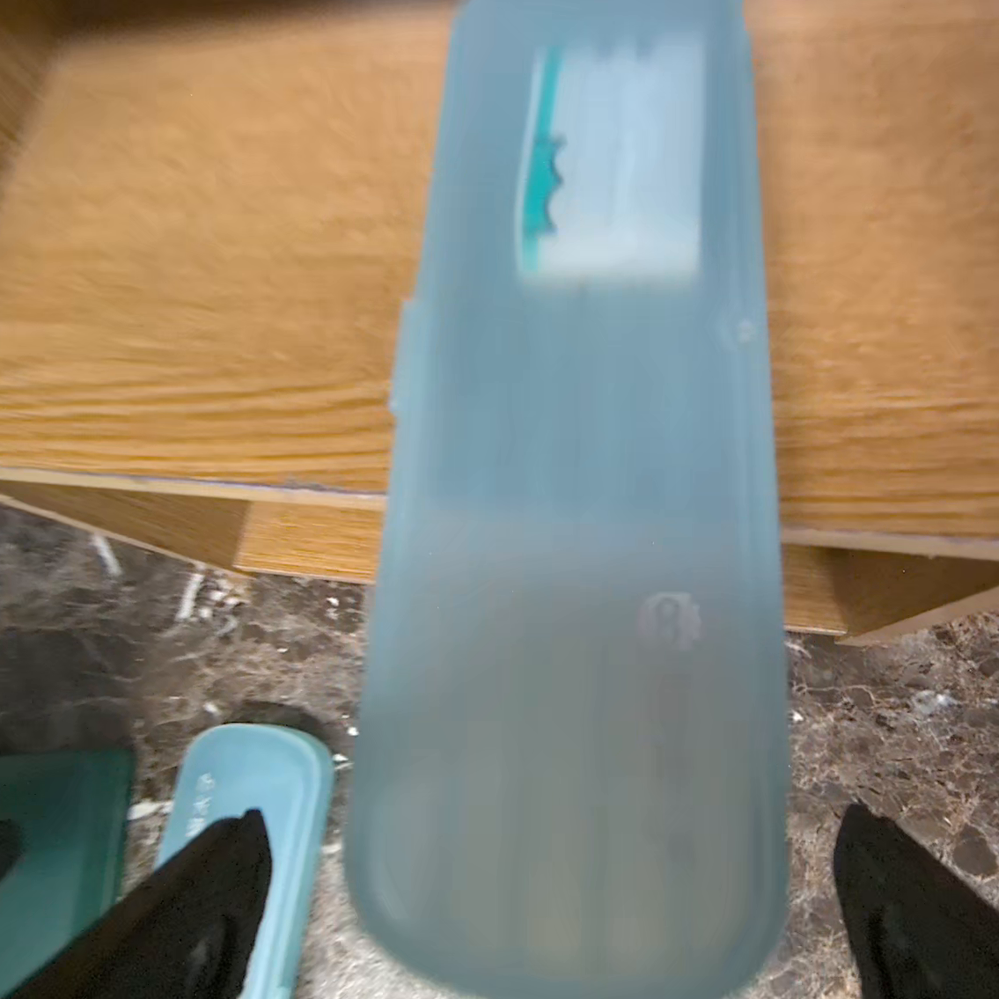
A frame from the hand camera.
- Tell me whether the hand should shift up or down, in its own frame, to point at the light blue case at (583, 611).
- Up
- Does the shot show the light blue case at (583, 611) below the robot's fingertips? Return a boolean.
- False
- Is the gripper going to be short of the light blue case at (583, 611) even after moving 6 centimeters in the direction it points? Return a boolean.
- False
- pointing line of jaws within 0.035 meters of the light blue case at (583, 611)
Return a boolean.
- True
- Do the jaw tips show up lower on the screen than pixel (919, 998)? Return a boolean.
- False
